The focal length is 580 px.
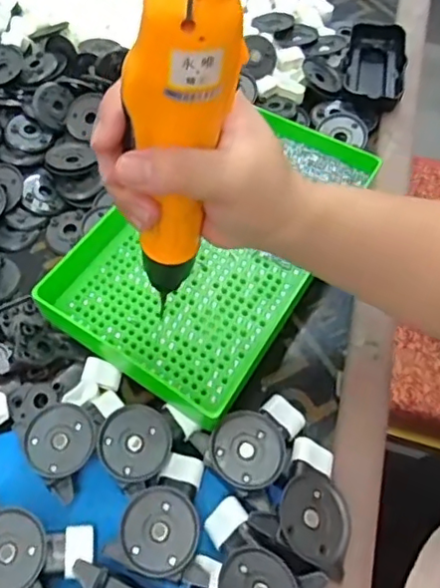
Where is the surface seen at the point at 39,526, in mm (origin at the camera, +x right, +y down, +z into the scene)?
(-101, 127, 335)

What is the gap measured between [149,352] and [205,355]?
3.7 centimetres

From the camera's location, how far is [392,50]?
554 mm

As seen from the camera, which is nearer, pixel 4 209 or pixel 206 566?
pixel 206 566

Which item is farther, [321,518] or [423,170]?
[423,170]

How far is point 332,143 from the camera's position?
1.512 ft

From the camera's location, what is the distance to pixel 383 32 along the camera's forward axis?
55.8 cm

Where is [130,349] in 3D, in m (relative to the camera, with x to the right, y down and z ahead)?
(-0.060, 0.035, 0.394)

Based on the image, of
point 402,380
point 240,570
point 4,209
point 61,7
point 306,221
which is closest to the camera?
point 306,221

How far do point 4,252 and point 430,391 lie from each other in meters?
0.479

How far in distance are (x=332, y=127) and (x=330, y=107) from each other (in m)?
0.023

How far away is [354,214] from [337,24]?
36.9 cm

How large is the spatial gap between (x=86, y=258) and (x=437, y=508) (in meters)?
0.359

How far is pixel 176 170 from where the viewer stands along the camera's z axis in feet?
0.767

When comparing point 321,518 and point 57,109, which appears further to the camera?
point 57,109

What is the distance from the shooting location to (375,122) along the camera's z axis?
515 mm

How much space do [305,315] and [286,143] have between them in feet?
0.472

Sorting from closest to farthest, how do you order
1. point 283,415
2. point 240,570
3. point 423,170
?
point 240,570
point 283,415
point 423,170

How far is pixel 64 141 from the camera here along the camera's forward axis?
488 millimetres

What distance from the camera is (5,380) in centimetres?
39.0

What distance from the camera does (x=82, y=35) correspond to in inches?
21.68

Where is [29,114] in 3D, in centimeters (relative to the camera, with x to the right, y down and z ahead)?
(-16.9, -16.0, 48.8)

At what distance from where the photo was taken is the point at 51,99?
48.0 cm
